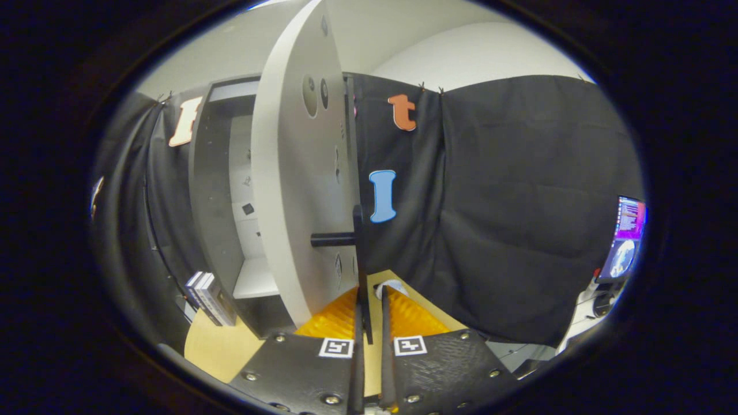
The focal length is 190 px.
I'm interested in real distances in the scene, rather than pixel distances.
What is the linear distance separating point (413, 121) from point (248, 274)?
136.4 cm

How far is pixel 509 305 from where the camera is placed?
793 millimetres

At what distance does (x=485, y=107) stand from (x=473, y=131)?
0.233m

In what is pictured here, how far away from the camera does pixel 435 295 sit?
141.5 cm

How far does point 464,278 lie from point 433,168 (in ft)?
3.060

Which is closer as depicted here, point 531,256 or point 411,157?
point 531,256

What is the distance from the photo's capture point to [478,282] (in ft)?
3.417

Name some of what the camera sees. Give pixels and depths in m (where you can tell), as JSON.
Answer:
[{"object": "lit monitor", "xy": [628, 239]}, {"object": "pale grey cabinet door", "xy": [294, 190]}, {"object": "white shelf", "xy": [256, 279], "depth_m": 0.445}, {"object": "wooden table", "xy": [216, 346]}, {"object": "books", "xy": [209, 298]}]

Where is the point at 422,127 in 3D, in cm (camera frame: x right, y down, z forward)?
(35.7, -73.6, 120.6)

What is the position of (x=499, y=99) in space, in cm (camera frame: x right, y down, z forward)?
(79.8, -84.8, 77.2)

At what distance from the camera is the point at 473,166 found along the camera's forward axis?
107.1 centimetres

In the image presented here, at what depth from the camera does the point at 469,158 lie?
110.0 cm

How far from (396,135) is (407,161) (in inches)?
8.59

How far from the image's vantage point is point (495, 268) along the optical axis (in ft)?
3.053

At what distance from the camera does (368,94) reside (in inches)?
39.11

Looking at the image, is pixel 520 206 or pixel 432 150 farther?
pixel 432 150

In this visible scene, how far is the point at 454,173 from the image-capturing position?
1233 mm
